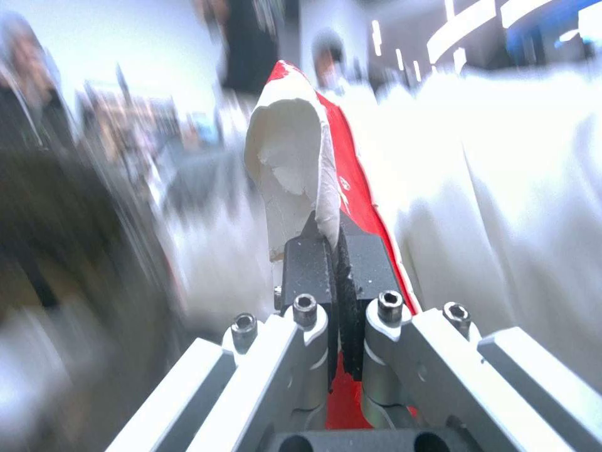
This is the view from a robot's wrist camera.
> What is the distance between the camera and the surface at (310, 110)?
Roughly 12.7 centimetres.
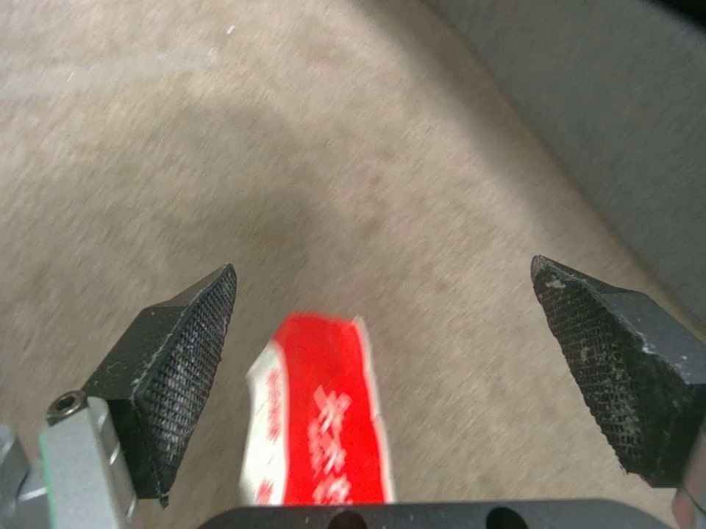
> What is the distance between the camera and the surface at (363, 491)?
Roughly 24.0 centimetres.
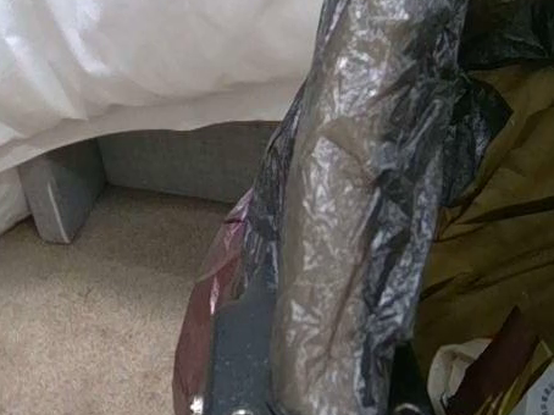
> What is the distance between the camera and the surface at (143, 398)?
Roughly 59.9 centimetres.
